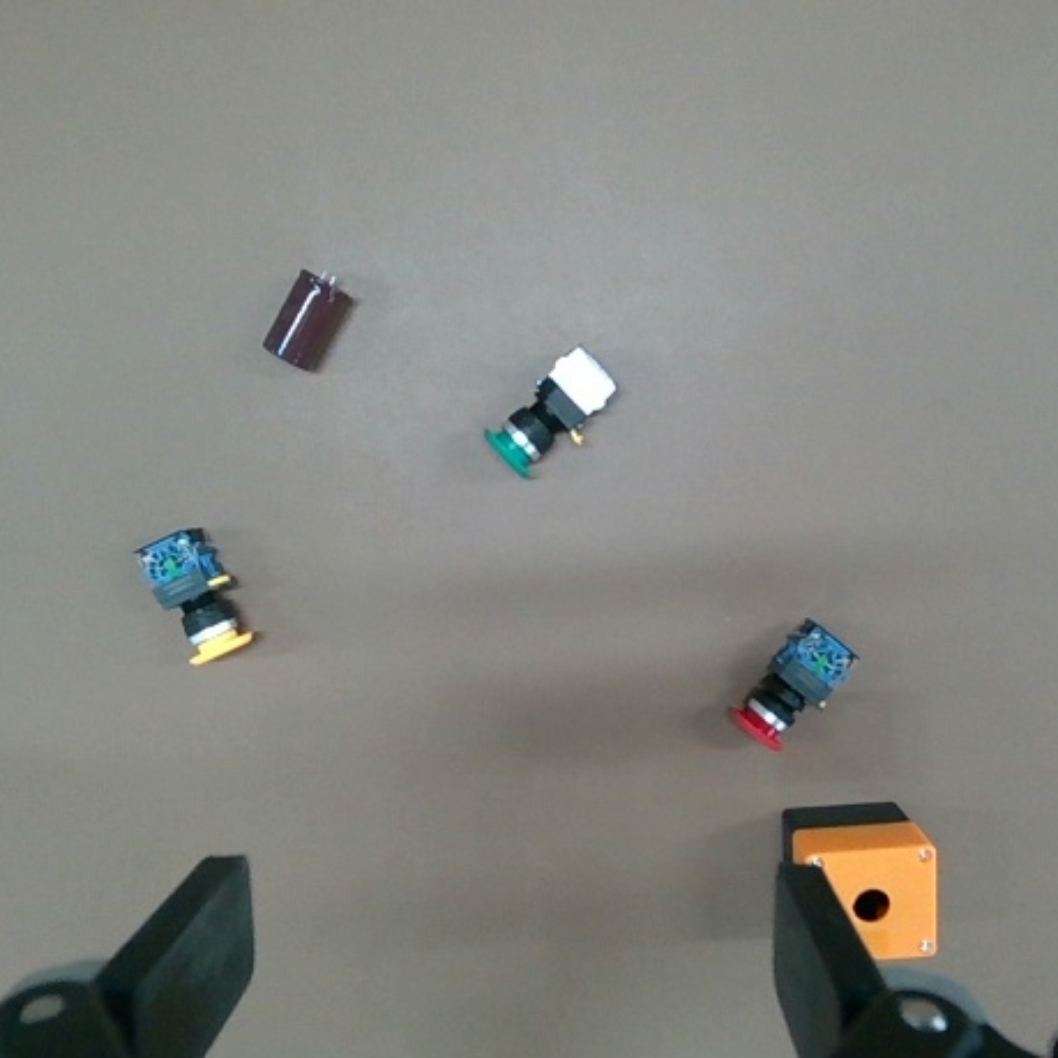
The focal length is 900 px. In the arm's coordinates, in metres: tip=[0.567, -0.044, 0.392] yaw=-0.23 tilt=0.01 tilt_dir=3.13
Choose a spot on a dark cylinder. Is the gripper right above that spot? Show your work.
Dark cylinder: at (314, 310)
Spot straight below the gripper: (560, 578)
Error right in the picture ≈ -0.137 m
Error up in the picture ≈ 0.161 m
Picture right, in the arm's axes = (cos(yaw), sin(yaw)) = (cos(-0.23), sin(-0.23)) = (0.974, -0.228)
Picture up, in the arm's axes = (-sin(yaw), cos(yaw)) = (0.228, 0.974)
Move = error right · picture right + error up · picture up = -0.137 · (0.974, -0.228) + 0.161 · (0.228, 0.974) = (-0.097, 0.188) m
New position = tip + move = (0.567, -0.044) + (-0.097, 0.188) = (0.470, 0.144) m
Distance to move = √((-0.097)² + 0.188²) = 0.212 m
Lined up (within 0.02 m)? 0.212 ≥ 0.02, so no
